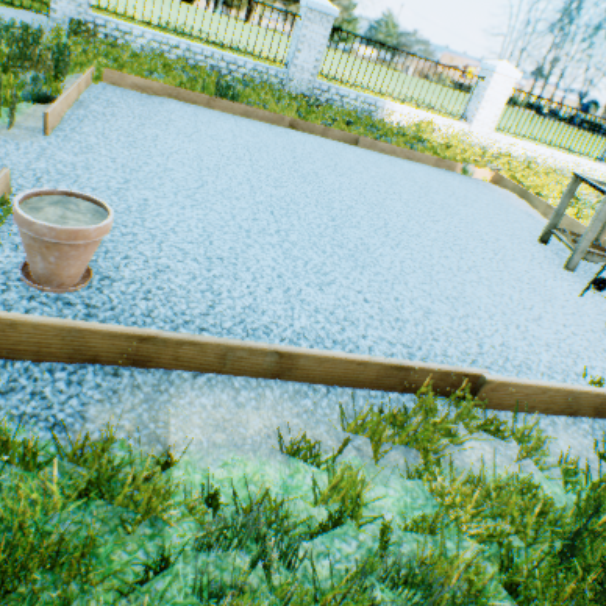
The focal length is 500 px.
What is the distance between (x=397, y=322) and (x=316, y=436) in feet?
4.12

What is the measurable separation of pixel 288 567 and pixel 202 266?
193 cm

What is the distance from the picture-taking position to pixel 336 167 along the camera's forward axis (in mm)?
6806

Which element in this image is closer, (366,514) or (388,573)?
(388,573)

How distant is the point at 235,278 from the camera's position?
3.41 meters

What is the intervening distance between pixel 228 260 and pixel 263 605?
7.14 ft

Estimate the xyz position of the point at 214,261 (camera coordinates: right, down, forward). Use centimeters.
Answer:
(-63, -31, 352)

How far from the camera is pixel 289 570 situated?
210 cm

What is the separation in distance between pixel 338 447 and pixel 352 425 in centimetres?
15

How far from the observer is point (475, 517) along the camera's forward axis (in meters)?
2.54

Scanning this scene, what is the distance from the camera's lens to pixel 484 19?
5711 centimetres

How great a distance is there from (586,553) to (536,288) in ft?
10.2

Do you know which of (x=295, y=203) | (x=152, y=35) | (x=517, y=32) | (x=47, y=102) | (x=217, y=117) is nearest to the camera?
(x=295, y=203)

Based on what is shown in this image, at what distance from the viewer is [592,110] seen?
58386 millimetres

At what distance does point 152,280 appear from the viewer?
3.12 meters

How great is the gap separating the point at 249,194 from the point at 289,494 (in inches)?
126

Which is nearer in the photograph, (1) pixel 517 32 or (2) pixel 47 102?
(2) pixel 47 102

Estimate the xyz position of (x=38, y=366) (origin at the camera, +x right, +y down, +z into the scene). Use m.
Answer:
(-1.28, 0.29, 2.46)

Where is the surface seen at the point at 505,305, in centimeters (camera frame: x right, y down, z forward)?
(177, -1, 447)

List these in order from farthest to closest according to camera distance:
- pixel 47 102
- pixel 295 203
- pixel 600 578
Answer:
pixel 47 102
pixel 295 203
pixel 600 578

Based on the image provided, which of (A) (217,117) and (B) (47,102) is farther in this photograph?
(A) (217,117)

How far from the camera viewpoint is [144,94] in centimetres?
757

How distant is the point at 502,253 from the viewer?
18.8 feet
